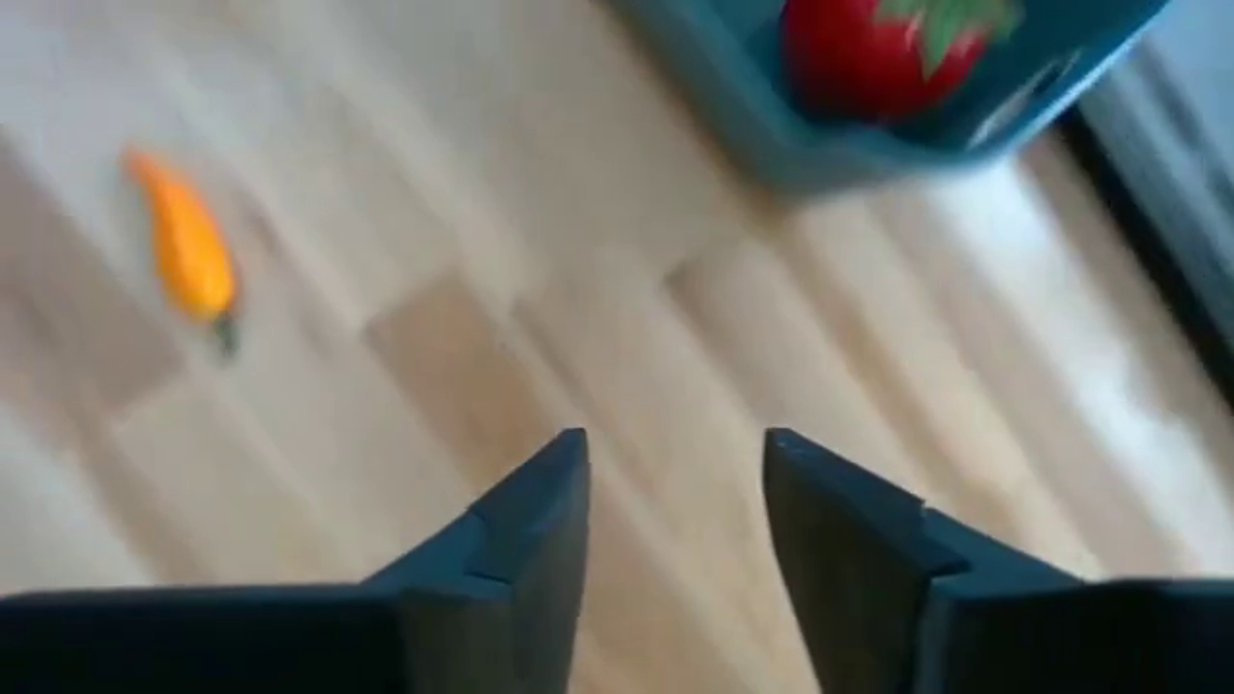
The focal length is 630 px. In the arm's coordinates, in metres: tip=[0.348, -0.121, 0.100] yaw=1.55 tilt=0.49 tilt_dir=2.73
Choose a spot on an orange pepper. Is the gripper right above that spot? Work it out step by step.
Orange pepper: at (189, 243)
Where the gripper would land: (596, 428)
Offset right in the picture: about -0.123 m
Offset up in the picture: about 0.054 m
Picture right, in the arm's axes = (cos(yaw), sin(yaw)) = (cos(1.55), sin(1.55)) = (0.021, 1.000)
Picture up, in the arm's axes = (-sin(yaw), cos(yaw)) = (-1.000, 0.021)
Move = offset right * picture right + offset up * picture up = -0.123 * (0.021, 1.000) + 0.054 * (-1.000, 0.021) = (-0.057, -0.122) m
Target = tip + move = (0.348, -0.121) + (-0.057, -0.122) = (0.291, -0.243) m
Length of the move = sqrt((-0.057)^2 + (-0.122)^2) = 0.135 m
Lined up (within 0.02 m)? 0.135 >= 0.02, so no
